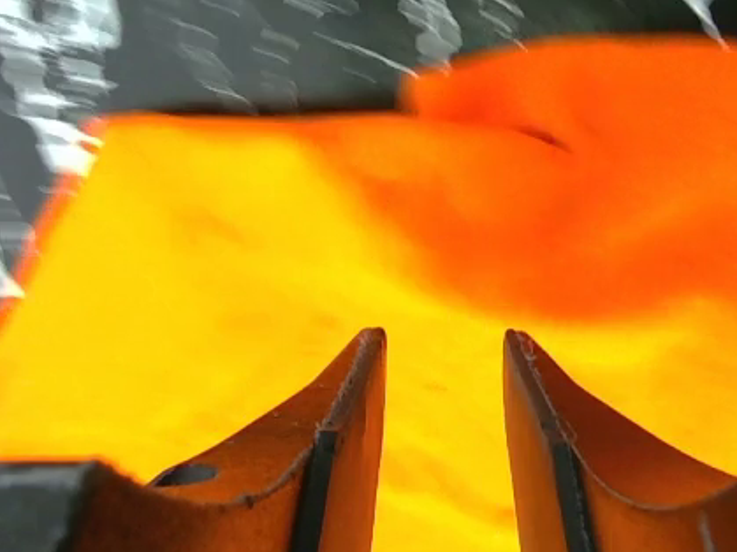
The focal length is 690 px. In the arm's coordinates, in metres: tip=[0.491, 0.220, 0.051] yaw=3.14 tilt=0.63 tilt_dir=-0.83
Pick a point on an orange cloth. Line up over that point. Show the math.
Orange cloth: pixel (730, 259)
Going straight down, the gripper lands at: (504, 281)
Gap right in the picture ≈ 0.053 m
Gap up in the picture ≈ 0.015 m
Picture right, in the arm's axes = (cos(yaw), sin(yaw)) = (cos(3.14), sin(3.14)) = (-1.000, 0.002)
Picture up, in the arm's axes = (-sin(yaw), cos(yaw)) = (-0.002, -1.000)
Move = gap right × picture right + gap up × picture up = 0.053 × (-1.000, 0.002) + 0.015 × (-0.002, -1.000) = (-0.053, -0.015) m
New position = tip + move = (0.491, 0.220) + (-0.053, -0.015) = (0.438, 0.205) m
Length of the move = √((-0.053)² + (-0.015)²) = 0.055 m
Lined up already (within 0.02 m)? 0.055 ≥ 0.02, so no
